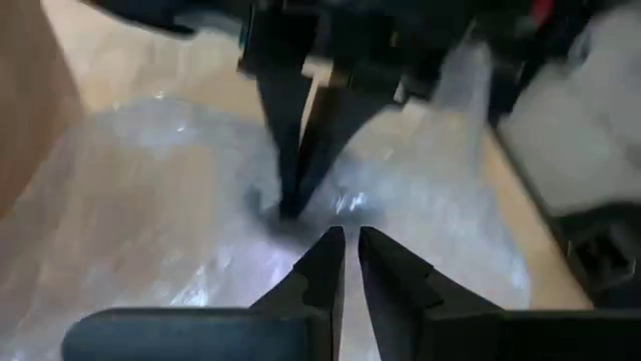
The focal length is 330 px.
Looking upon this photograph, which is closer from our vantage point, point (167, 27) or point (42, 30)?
point (167, 27)

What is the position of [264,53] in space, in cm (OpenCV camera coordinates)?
(-2.4, -5.3, 13.2)

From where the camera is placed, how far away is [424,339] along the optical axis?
55mm

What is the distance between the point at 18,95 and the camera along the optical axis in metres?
0.206

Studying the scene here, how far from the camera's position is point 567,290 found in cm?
30.9

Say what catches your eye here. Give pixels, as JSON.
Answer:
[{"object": "bubble wrap", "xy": [200, 231]}]

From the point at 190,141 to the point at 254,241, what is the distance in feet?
0.391

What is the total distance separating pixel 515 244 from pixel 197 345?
1.249 ft

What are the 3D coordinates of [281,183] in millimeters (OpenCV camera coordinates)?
(-21, -1, 168)

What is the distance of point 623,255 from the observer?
293 millimetres

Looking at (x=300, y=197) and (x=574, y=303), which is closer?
(x=300, y=197)

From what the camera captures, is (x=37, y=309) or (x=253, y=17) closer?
(x=253, y=17)

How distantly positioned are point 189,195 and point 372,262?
0.213m

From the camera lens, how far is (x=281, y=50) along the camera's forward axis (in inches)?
5.28

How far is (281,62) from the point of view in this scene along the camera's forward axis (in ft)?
0.443

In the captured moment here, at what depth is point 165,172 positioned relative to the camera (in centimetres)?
27.0

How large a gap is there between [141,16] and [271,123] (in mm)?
62

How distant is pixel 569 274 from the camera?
32.3 centimetres
